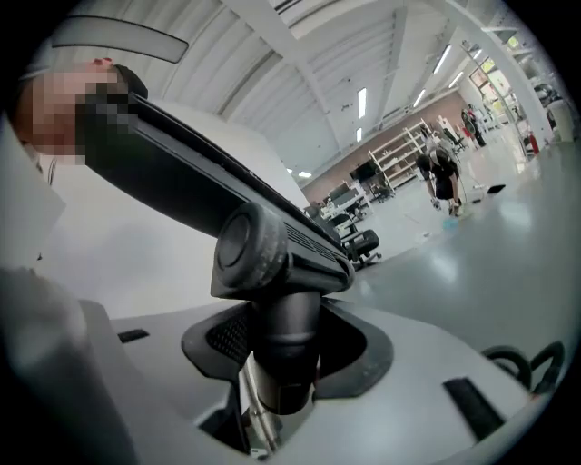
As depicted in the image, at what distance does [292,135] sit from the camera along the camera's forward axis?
116.62 inches

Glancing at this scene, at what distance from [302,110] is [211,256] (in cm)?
308.0

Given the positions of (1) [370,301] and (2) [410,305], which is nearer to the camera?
(2) [410,305]

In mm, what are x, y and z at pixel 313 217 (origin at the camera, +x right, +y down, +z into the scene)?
(275, -163, 1631)

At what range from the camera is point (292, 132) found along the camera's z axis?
2820 mm

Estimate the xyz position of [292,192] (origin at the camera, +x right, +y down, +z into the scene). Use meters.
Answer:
(0.031, -0.578, 2.039)

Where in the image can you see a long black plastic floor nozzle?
(272,250)

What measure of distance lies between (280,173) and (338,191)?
243.1 cm

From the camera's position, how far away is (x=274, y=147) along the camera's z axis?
120.86 inches

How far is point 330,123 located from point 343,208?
2.361m

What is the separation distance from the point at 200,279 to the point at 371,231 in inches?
69.04

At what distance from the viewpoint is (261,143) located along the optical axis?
82.72 inches

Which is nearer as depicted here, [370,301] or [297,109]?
[370,301]

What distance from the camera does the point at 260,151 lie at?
189.5 cm

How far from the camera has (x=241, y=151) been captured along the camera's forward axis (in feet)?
4.891

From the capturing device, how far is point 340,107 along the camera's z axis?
242.1cm

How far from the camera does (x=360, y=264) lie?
1544 mm
